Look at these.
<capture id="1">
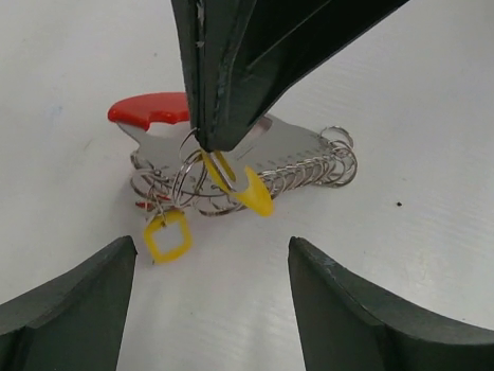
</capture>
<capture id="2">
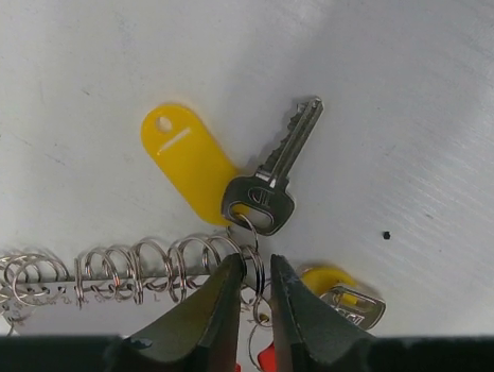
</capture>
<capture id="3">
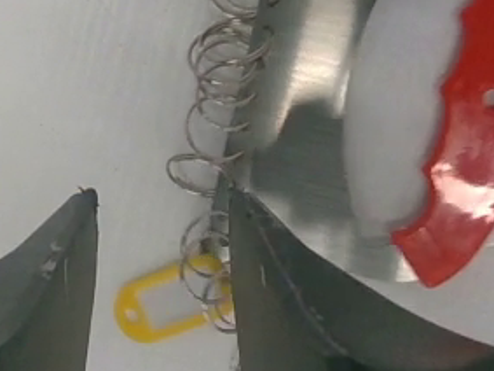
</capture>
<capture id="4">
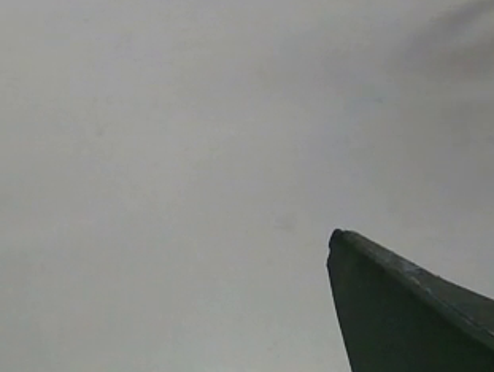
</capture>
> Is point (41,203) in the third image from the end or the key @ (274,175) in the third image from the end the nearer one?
key @ (274,175) in the third image from the end
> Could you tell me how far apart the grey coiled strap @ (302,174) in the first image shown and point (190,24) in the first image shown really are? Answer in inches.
6.1
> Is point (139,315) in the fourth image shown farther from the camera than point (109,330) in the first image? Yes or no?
yes
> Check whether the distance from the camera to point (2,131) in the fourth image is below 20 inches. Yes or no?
yes
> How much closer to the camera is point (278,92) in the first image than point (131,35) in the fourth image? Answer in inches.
10.4
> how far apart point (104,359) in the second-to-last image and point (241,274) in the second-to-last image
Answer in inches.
5.4
